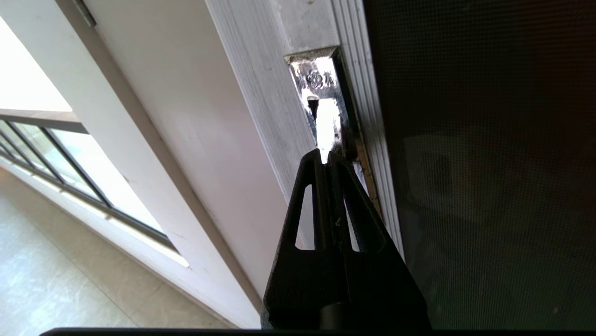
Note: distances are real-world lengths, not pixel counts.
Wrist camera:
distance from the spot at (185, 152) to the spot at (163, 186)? around 0.22m
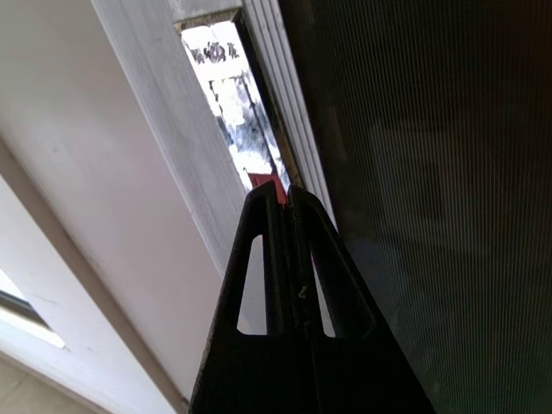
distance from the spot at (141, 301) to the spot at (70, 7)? around 0.57m
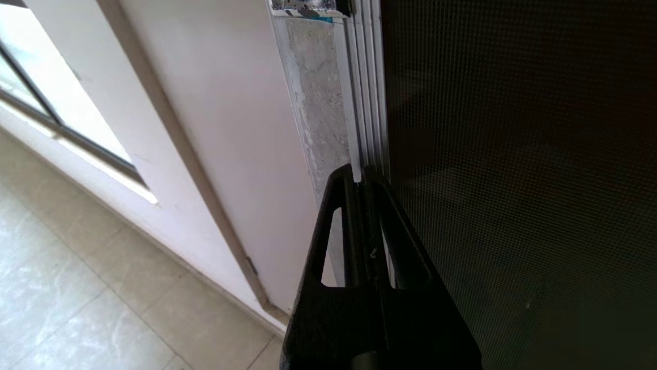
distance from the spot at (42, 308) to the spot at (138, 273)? around 0.47m
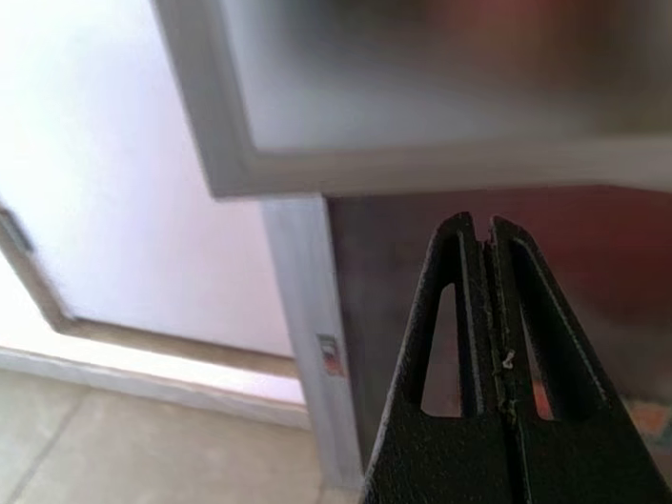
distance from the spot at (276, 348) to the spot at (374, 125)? around 0.91m
